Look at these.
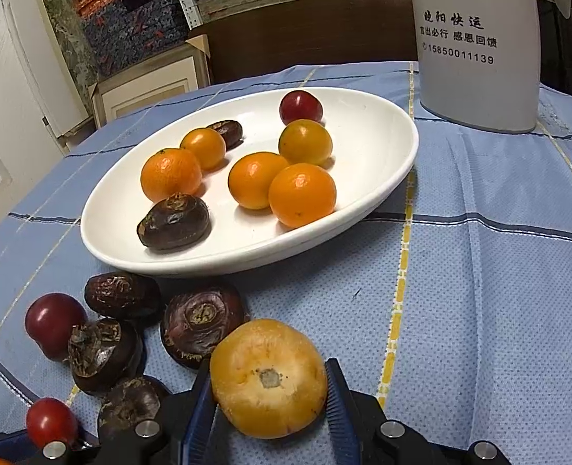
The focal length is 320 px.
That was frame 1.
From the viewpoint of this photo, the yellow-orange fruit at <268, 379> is 9 cm away.
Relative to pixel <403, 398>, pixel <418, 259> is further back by 5 cm.
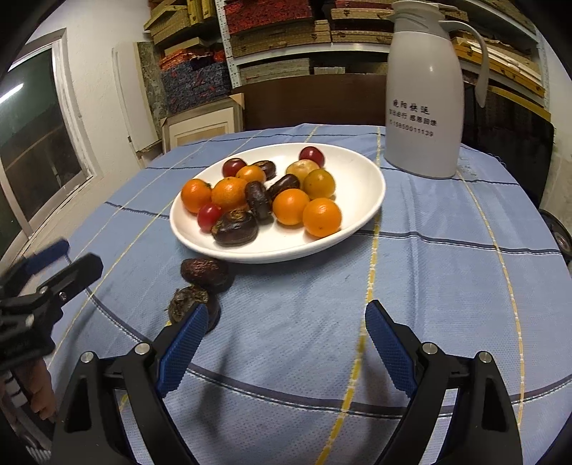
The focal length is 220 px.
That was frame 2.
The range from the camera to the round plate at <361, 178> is 26 cm.
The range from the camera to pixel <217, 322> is 16 cm.
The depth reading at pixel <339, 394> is 11 cm.
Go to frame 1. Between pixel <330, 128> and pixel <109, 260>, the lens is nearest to pixel <109, 260>.
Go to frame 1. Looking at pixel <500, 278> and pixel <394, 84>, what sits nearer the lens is pixel <500, 278>.
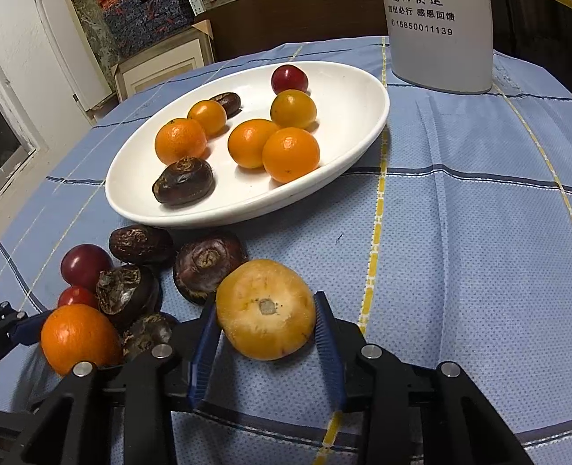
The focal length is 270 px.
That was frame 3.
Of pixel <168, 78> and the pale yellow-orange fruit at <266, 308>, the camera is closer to the pale yellow-orange fruit at <266, 308>.
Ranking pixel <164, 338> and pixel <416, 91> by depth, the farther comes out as pixel <416, 91>.
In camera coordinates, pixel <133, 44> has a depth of 106 cm.
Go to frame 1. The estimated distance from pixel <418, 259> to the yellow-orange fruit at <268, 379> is 10 cm.
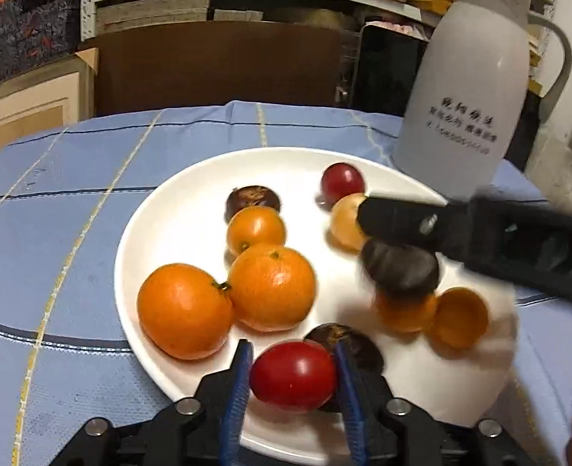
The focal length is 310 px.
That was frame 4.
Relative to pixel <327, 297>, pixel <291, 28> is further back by 67 cm.
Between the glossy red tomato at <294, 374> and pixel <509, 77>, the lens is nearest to the glossy red tomato at <294, 374>.
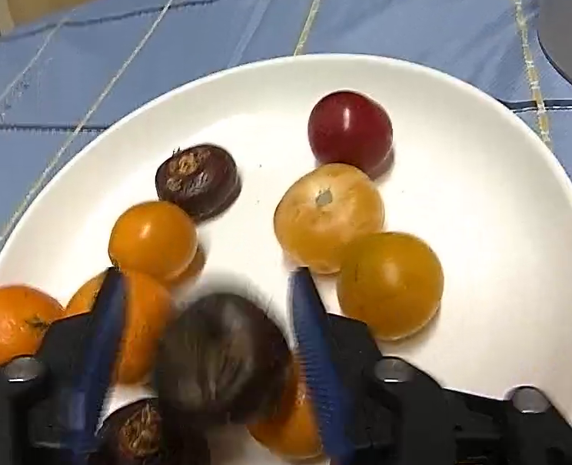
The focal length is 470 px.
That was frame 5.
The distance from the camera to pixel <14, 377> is 7 cm.
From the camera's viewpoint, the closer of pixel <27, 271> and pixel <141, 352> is pixel <141, 352>.
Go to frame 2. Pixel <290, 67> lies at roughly 88 cm from the camera.
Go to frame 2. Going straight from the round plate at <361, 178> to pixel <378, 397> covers 24 cm.
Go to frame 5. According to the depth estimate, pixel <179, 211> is 20 cm from the camera.
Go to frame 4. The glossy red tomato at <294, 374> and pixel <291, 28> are 105 cm apart.
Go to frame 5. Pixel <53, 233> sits 22 cm from the camera.
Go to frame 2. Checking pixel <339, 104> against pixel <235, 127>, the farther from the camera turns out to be pixel <235, 127>.
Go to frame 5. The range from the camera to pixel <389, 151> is 22 cm.
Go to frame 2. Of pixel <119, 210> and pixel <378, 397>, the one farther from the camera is pixel <119, 210>.
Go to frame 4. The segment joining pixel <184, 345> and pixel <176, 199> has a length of 12 cm.
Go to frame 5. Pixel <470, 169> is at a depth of 19 cm.
